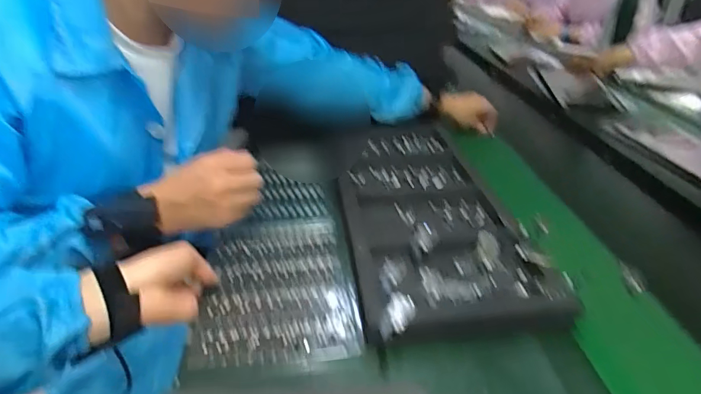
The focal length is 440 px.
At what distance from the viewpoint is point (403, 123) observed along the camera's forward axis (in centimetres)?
87.0

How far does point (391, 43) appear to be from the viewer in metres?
0.980

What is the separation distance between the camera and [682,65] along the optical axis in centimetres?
125.8

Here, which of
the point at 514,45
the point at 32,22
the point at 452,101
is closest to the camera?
the point at 32,22

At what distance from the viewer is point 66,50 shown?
1.379 feet

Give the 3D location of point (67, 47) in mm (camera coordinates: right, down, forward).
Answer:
(-278, -147, 422)

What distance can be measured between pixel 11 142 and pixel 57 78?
0.074 m

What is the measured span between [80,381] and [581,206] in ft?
4.155

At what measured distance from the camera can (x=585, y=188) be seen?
1.268 metres

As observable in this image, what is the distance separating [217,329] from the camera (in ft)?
1.488

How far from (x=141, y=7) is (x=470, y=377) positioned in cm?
61.6

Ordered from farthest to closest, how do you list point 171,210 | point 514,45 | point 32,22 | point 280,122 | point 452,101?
point 514,45, point 452,101, point 280,122, point 171,210, point 32,22

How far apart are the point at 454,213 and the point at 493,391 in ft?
0.893

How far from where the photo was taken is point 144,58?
500 mm

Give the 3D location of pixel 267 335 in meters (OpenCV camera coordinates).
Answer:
(-0.085, 0.142, 0.452)

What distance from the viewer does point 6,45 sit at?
382 millimetres

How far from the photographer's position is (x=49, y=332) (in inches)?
13.30

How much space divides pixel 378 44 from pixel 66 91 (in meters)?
0.699

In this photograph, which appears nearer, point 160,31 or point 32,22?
point 32,22

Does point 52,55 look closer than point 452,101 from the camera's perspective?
Yes

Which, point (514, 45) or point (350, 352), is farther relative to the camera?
point (514, 45)

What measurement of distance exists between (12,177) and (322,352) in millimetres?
349

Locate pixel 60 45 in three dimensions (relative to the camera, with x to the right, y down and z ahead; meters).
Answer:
(-0.281, -0.147, 0.415)
